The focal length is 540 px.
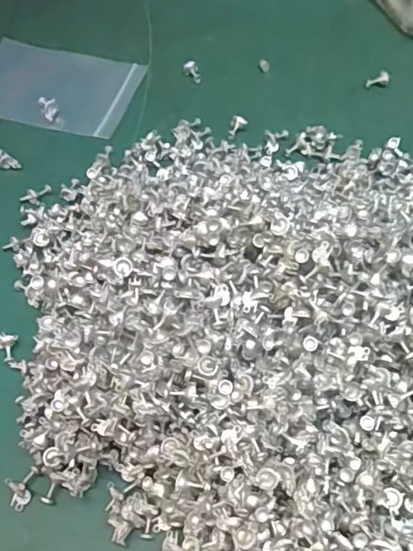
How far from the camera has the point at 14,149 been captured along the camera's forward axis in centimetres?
37.6

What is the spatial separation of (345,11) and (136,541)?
16.67 inches

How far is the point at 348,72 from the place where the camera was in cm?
41.3

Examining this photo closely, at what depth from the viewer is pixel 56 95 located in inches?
15.85

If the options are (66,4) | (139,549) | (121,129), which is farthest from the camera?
(66,4)

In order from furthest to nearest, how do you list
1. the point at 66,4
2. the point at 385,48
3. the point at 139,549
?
1. the point at 66,4
2. the point at 385,48
3. the point at 139,549

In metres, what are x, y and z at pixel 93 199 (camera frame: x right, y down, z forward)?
(-0.070, -0.046, 0.336)

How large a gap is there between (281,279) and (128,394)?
0.087 metres

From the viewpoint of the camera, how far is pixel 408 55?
42.0 centimetres

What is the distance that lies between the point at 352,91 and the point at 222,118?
97 mm

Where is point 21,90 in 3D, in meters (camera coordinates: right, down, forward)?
(-0.135, -0.133, 0.405)

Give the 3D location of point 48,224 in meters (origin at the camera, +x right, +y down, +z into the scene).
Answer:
(-0.095, -0.030, 0.327)

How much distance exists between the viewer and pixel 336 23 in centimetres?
44.9

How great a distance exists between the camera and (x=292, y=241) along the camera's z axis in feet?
0.807

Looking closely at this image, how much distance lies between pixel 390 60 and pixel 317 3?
0.294 feet

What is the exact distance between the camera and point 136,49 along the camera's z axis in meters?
0.440

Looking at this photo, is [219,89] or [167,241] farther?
[219,89]

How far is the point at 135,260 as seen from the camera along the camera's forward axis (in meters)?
0.256

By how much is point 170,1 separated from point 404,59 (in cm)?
19.6

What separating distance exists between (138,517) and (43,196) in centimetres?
20.9

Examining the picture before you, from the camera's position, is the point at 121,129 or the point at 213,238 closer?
the point at 213,238

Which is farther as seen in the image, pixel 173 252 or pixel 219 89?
pixel 219 89

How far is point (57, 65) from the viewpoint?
16.86 inches
